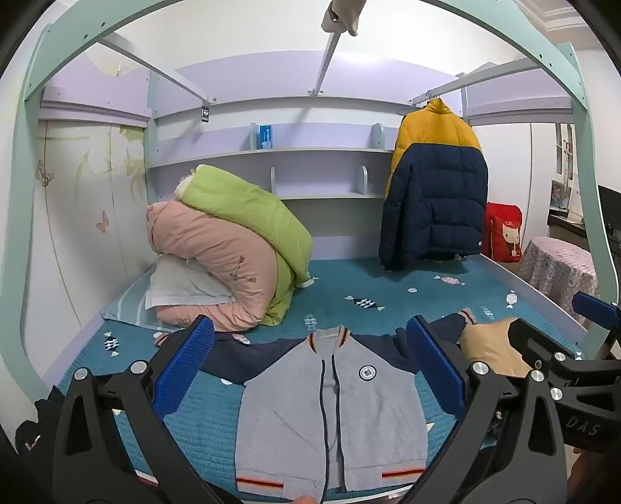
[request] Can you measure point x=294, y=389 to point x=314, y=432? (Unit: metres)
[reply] 0.149 m
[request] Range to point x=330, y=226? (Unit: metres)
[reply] 1.306 m
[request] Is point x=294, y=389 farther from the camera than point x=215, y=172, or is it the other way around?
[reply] point x=215, y=172
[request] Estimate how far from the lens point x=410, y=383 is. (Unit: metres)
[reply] 0.528 m
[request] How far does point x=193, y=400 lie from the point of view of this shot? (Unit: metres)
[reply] 0.488 m
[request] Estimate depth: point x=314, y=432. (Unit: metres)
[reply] 0.421 m
